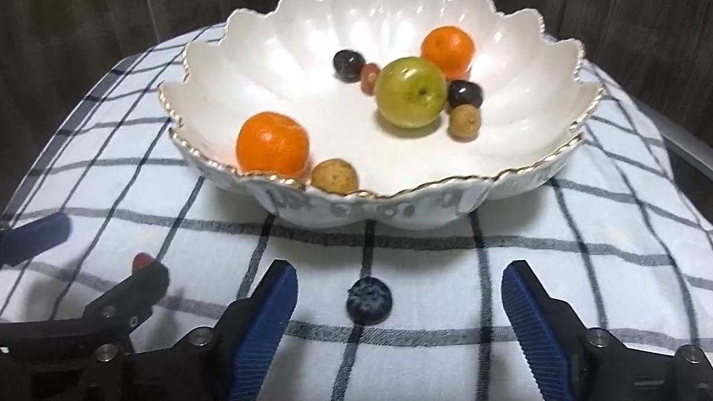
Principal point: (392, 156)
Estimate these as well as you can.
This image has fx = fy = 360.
how far is the blueberry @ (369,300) from the camera along each axis (x right, y down, z forward)? give three numbers in inches. -0.5, 2.3, 5.9
